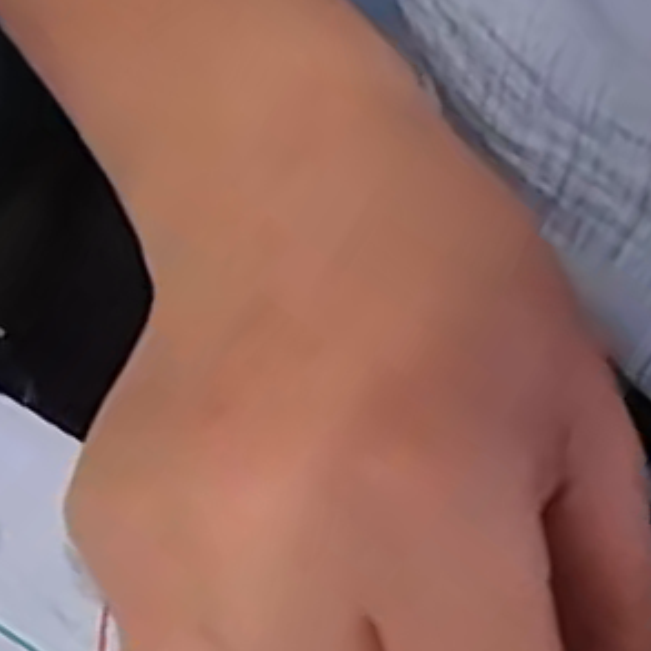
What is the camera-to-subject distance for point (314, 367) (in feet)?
0.600

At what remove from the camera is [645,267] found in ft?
0.856

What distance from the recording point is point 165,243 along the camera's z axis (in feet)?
0.749

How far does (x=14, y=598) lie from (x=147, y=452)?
4.87 inches

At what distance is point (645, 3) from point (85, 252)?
771 millimetres

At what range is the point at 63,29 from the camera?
0.291 m

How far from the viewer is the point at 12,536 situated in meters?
0.313

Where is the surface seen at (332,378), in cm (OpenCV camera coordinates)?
(0.1, 0.7, 17.9)

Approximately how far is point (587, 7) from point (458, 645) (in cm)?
11.6

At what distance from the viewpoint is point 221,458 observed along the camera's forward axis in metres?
0.181

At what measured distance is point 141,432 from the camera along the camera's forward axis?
0.200 meters

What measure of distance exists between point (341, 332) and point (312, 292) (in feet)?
0.038

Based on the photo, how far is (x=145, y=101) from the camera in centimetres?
25.7

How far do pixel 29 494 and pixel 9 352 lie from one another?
658mm

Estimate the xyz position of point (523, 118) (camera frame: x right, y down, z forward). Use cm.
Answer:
(3.7, -3.8, 25.7)

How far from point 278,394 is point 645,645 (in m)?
0.068

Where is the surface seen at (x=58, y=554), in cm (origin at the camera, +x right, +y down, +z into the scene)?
(-6.2, 5.3, 30.8)

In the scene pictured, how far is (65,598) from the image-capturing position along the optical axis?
30.0 cm
